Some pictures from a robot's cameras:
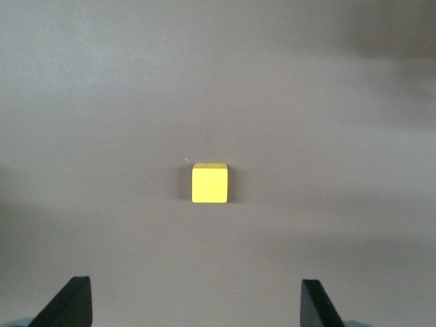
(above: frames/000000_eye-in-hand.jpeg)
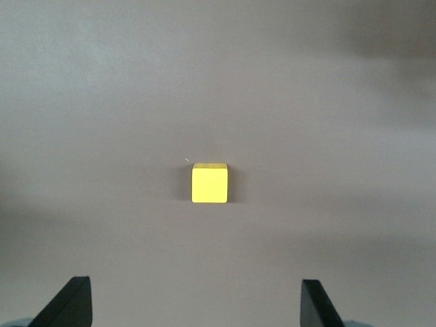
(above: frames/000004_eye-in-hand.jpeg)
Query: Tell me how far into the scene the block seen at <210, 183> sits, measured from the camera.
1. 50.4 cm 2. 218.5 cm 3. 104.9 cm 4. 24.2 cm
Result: 1.
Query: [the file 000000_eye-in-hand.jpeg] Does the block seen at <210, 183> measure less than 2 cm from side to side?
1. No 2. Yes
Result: 1.
